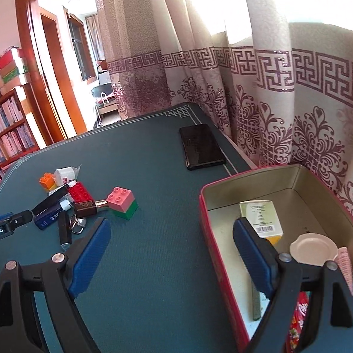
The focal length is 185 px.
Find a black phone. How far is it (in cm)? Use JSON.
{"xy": [201, 146], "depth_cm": 39.2}
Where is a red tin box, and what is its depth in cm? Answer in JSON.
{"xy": [206, 214], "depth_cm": 19.3}
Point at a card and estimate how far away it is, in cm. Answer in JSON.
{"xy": [259, 218], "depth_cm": 18.8}
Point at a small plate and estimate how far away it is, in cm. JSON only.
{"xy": [313, 249], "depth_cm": 16.1}
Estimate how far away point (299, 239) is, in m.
0.18
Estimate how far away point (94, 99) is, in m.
3.01
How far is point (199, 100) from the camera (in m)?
0.51
